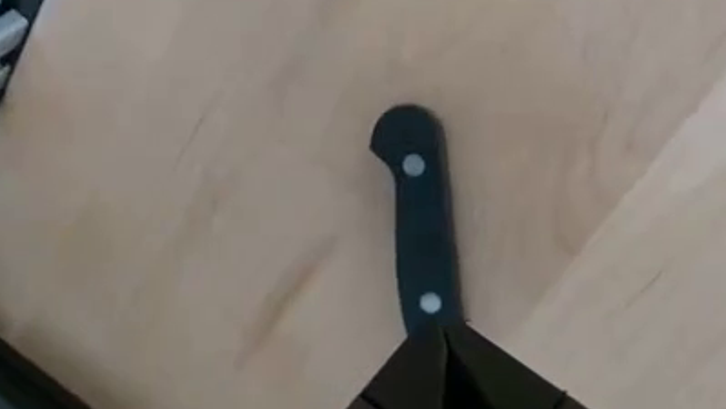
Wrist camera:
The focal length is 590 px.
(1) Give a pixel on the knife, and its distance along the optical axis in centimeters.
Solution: (415, 213), 16.4 cm
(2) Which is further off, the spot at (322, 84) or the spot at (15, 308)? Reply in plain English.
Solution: It would be the spot at (15, 308).
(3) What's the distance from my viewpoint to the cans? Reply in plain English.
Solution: I can't see the cans here.
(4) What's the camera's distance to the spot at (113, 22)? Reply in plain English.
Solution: Close to 19.3 cm.
